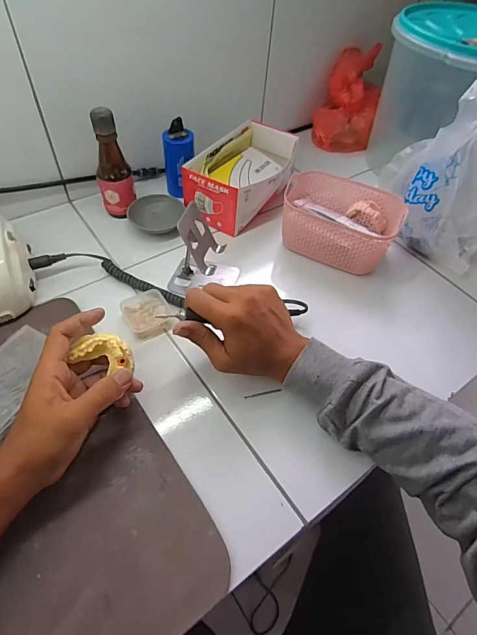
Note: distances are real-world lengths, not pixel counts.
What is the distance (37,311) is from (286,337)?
32.3 centimetres

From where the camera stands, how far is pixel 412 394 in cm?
39.0

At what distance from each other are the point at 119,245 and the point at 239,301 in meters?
0.277

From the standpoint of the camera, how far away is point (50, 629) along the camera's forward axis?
311 mm

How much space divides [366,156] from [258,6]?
1.087 ft

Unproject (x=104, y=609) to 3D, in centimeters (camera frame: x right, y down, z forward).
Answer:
(-11.1, 24.3, 31.9)

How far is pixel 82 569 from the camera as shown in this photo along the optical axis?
1.096ft

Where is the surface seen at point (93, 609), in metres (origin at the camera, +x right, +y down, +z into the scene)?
(-0.120, 0.242, 0.319)

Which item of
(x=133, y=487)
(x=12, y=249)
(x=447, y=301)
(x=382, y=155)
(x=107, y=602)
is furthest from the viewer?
(x=382, y=155)

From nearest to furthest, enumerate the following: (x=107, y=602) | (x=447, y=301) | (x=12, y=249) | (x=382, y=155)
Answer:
(x=107, y=602)
(x=12, y=249)
(x=447, y=301)
(x=382, y=155)

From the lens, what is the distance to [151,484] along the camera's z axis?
380 millimetres

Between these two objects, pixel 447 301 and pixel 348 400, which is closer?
pixel 348 400

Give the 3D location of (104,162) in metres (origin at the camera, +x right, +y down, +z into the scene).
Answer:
(-0.195, -0.226, 0.562)

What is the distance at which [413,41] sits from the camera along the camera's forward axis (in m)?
0.602

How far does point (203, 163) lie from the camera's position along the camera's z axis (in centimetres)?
60.4

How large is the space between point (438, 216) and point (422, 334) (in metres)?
0.169

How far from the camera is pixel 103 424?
414 mm

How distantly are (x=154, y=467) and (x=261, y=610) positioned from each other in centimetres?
79.2

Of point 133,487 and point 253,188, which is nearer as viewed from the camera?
point 133,487

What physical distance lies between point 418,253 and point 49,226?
59.1 centimetres

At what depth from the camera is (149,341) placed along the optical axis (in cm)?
48.9

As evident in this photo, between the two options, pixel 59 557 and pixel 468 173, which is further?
pixel 468 173

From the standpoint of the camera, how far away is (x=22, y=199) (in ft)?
1.898
